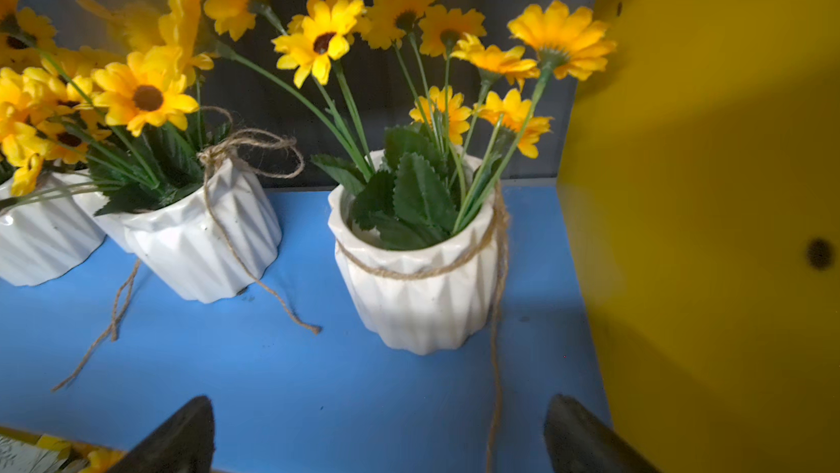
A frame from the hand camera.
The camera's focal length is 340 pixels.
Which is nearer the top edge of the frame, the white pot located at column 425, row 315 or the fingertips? the white pot located at column 425, row 315
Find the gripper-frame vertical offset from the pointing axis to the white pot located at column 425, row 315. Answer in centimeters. down: 3
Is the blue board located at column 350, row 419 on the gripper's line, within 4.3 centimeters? no
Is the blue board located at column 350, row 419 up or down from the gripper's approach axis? down
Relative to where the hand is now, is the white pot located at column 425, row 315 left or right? right
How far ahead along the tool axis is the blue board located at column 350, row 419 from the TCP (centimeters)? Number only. 6
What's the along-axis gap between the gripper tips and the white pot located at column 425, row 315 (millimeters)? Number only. 71
